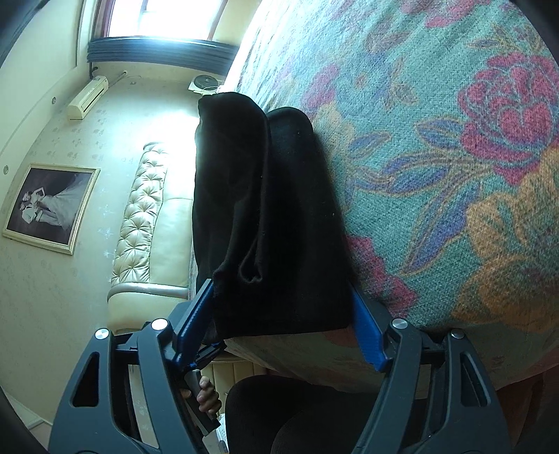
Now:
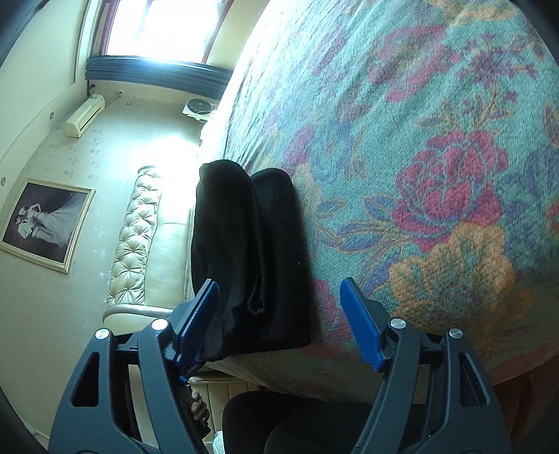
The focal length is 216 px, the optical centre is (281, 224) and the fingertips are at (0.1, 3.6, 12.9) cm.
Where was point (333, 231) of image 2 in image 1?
[375, 170]
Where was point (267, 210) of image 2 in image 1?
[284, 150]
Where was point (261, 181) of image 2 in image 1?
[276, 119]
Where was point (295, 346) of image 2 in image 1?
[318, 329]
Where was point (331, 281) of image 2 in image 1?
[376, 237]
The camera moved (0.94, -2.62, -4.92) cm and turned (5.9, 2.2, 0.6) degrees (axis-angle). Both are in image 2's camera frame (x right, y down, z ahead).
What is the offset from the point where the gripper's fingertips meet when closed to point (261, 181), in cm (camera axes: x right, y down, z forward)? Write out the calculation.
Match in image 1: (276, 119)
Lens distortion: too large to triangulate
Depth: about 22.9 cm
Right of the camera = (x - centre x) * depth / focal length = (261 - 281) * 22.9 / 216 = -2.1 cm
Down from the camera = (y - centre y) * depth / focal length = (181 - 224) * 22.9 / 216 = -4.6 cm
Offset = (right, down, depth) - fingertips = (-2.1, -4.6, 22.9) - (0.1, 3.6, 12.9) = (-2.2, -8.2, 10.0) cm
Between the fingers? no
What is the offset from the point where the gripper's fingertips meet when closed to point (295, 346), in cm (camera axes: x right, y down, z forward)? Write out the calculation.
Match in image 1: (318, 329)
Lens distortion: too large to triangulate
Depth: about 16.5 cm
Right of the camera: about 1.2 cm
Down from the camera: about 10.5 cm
Offset = (right, down, depth) - fingertips = (1.2, 10.5, 16.5) - (0.1, 3.6, 12.9) = (1.1, 6.9, 3.6) cm
Between the fingers? no
